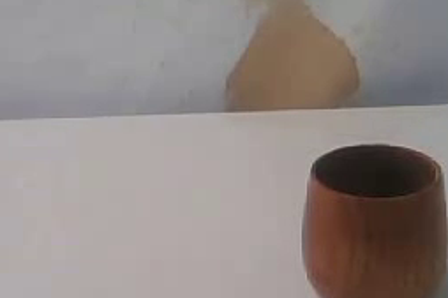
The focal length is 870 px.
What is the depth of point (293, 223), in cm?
54.4
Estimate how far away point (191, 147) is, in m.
0.65
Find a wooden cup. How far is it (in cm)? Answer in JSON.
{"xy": [373, 230], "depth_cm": 41.4}
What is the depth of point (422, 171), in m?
0.43
